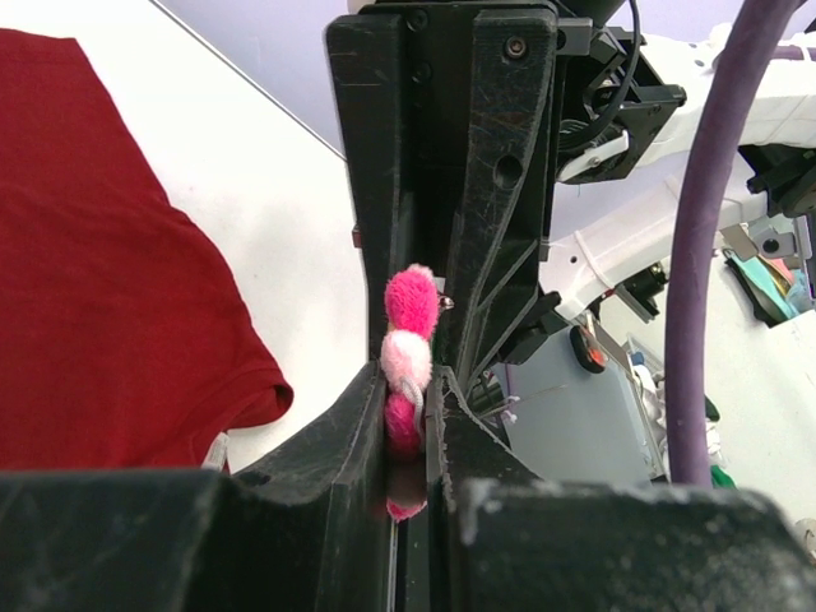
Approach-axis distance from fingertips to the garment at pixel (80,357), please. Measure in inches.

Approx. 3.8 in.

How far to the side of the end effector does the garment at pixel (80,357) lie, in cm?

I'd say 19.8 cm to the left.

